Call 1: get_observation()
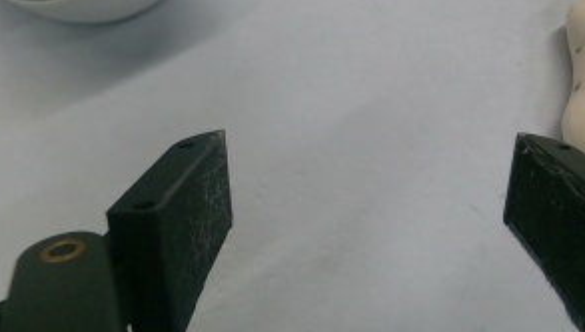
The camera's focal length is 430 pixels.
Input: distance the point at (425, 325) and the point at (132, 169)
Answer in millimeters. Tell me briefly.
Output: Close to 132 millimetres.
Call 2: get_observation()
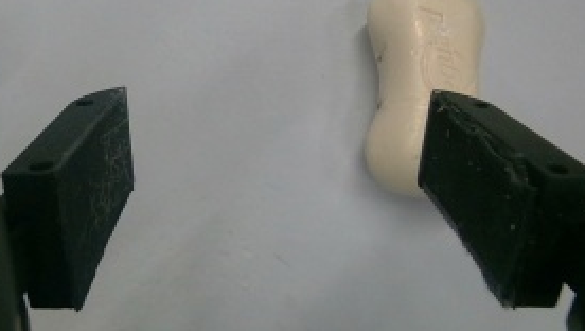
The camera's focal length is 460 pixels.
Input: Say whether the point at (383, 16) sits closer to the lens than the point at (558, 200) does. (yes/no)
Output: no
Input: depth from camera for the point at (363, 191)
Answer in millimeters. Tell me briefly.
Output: Depth: 200 millimetres.
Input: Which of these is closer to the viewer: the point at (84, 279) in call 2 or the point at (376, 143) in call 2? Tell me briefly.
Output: The point at (84, 279) in call 2 is nearer.
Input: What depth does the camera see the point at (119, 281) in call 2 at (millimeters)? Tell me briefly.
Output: Looks like 175 millimetres.
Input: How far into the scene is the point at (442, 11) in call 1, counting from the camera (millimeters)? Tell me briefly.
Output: Maybe 215 millimetres.
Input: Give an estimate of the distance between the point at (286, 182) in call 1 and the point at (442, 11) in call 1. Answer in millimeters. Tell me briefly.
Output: Just about 121 millimetres.
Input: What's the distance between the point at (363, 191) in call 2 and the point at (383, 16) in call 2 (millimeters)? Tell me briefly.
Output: About 75 millimetres apart.
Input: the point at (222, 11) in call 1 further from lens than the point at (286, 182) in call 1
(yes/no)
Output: yes
